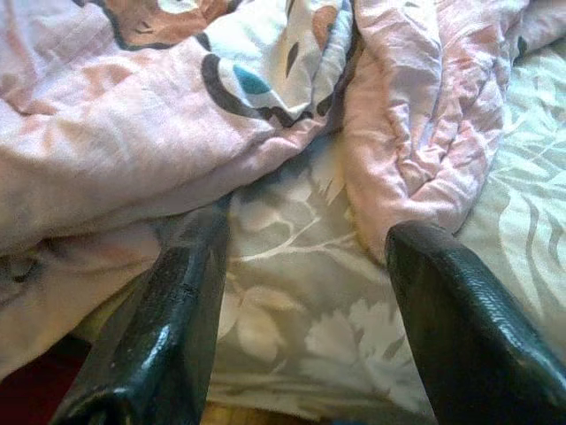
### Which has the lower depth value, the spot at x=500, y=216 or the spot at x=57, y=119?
the spot at x=57, y=119

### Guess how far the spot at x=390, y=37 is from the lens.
around 22.3cm

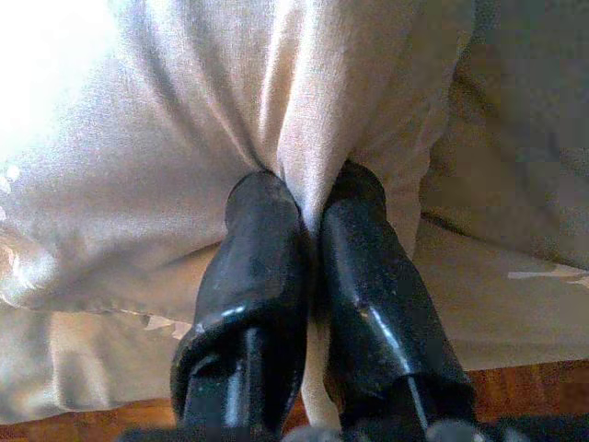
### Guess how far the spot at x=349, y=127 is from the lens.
around 6.8cm

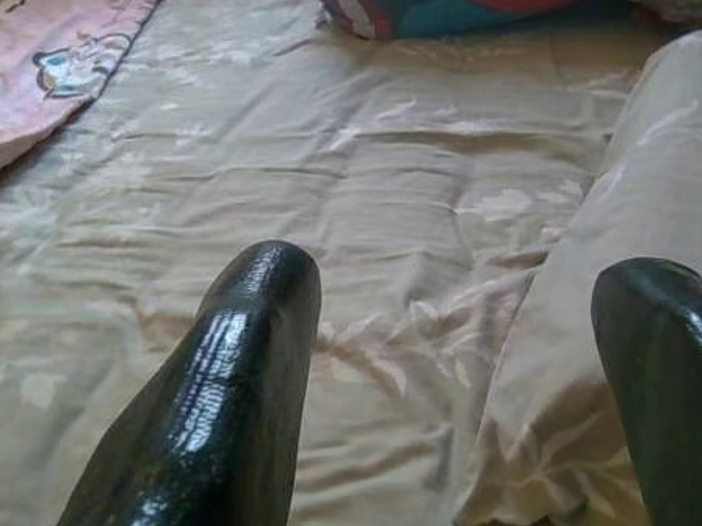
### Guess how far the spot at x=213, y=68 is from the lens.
around 90.9cm

